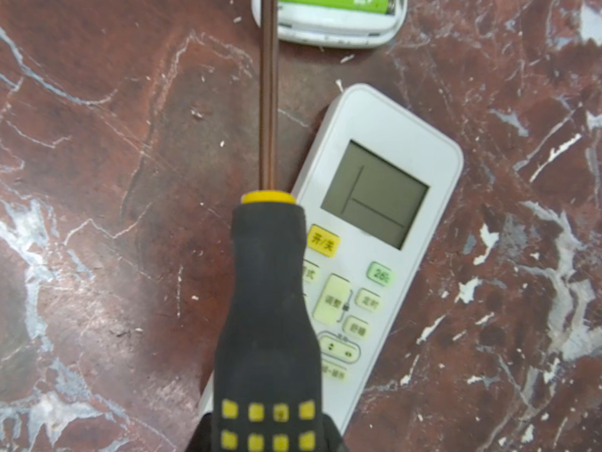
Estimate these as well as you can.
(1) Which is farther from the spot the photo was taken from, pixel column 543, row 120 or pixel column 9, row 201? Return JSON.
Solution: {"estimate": "pixel column 543, row 120"}
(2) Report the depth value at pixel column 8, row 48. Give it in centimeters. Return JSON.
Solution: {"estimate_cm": 10.1}
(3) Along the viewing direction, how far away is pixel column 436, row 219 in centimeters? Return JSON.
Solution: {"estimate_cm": 13.5}
